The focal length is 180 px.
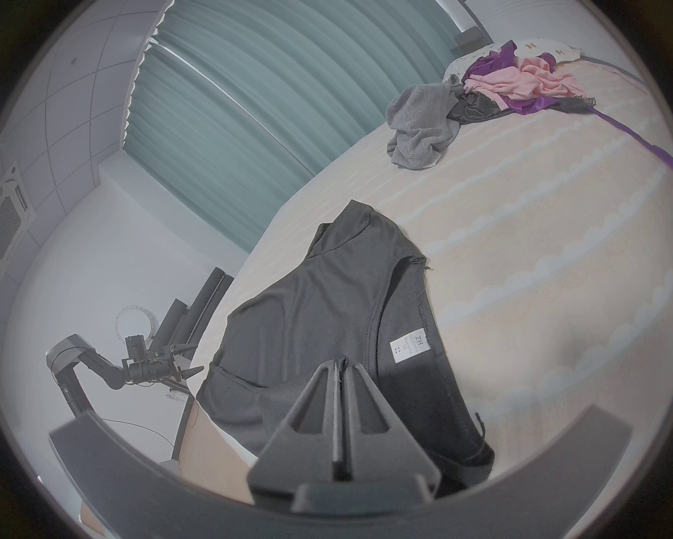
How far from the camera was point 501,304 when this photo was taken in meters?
0.105

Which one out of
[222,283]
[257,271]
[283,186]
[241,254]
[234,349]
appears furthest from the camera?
[241,254]

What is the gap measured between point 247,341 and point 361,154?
2.628ft

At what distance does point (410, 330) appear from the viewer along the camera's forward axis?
14.7 cm

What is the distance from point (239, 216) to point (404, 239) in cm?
241.6

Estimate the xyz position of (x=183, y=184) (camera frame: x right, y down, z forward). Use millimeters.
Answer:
(-1899, -1051, 1706)

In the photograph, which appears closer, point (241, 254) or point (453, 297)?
point (453, 297)

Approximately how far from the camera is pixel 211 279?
209.1cm

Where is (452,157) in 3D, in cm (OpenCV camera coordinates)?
(19.6, -18.9, 24.5)

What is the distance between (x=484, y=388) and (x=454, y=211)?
183mm

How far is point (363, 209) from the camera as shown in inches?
11.94

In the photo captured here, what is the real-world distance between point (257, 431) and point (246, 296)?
48.1 cm

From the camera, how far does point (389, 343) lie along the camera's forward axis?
152mm

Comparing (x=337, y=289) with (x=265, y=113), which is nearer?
(x=337, y=289)

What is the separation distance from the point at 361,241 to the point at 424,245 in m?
0.103

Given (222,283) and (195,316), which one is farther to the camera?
(222,283)

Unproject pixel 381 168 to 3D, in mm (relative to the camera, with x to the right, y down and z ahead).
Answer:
(116, -256, 418)

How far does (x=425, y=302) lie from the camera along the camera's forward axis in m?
0.152

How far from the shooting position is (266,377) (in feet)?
0.774

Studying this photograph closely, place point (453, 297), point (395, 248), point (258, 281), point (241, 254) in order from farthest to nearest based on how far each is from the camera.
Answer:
point (241, 254) > point (258, 281) > point (395, 248) > point (453, 297)

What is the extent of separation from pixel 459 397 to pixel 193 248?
275.8 cm

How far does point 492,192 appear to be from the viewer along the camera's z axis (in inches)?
6.21

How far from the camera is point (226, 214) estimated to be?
2106mm
